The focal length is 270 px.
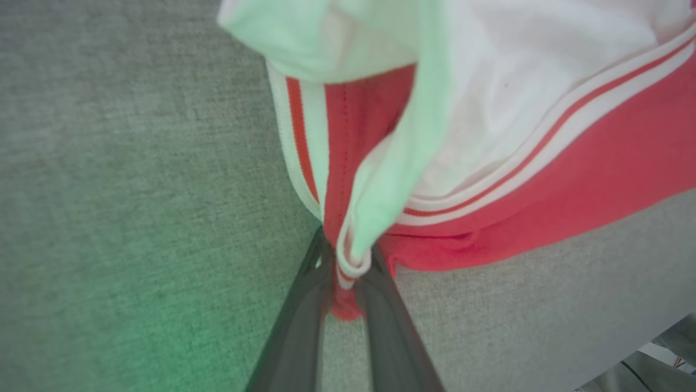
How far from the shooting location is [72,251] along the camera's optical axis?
0.237ft

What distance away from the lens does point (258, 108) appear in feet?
0.25

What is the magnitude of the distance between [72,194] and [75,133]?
0.02 m

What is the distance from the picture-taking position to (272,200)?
0.270 ft

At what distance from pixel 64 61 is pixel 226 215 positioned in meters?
0.06

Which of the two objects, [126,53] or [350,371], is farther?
[350,371]

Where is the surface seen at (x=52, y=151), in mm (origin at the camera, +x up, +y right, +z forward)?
(10, -79, 67)

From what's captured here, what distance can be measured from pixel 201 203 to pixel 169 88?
0.108 feet

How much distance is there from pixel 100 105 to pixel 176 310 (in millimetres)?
63

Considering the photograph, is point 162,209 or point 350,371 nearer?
point 162,209

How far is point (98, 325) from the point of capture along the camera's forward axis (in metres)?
0.08

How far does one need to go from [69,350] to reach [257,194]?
0.08 metres

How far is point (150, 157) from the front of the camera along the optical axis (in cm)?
7.3

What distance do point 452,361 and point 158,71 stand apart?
154 mm

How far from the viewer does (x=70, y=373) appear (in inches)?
3.08

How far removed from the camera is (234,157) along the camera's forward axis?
0.08 metres

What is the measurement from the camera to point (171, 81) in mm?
71

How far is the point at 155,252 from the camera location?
0.08m

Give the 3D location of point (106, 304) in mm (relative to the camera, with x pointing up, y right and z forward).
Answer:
(-35, -72, 77)

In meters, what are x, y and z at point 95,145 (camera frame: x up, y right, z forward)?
(0.011, -0.068, 0.070)
